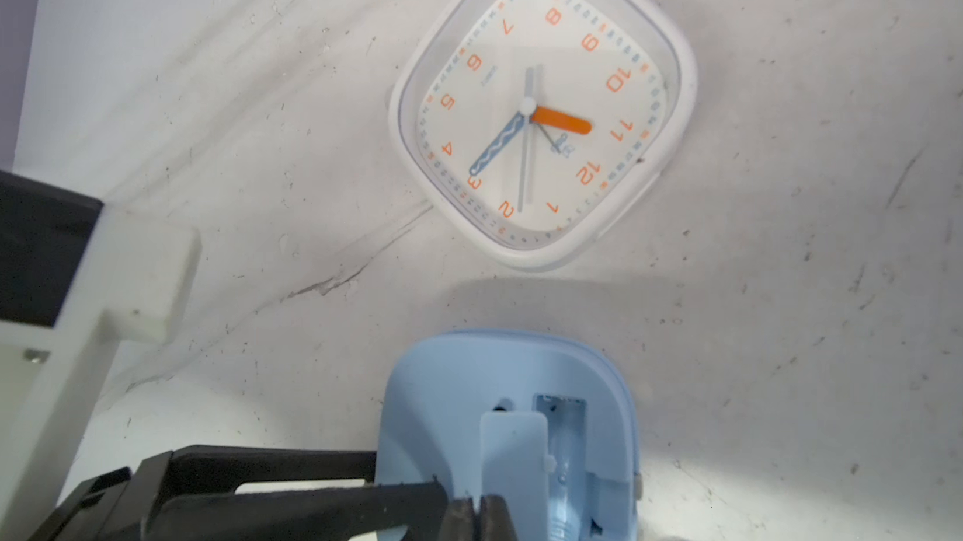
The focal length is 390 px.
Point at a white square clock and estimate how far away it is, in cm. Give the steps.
Position in the image: (548, 86)
Opposite edges: (439, 17), (644, 192)
Apparent size = √((644 − 439)² + (192 − 17)²) = 270 px
True size ≈ 9.1 cm
Depth = focal length × true size / apparent size = 390 × 9.1 / 270 = 13.1 cm
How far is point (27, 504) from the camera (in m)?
0.091
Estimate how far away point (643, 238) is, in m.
0.156
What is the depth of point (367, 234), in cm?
20.4
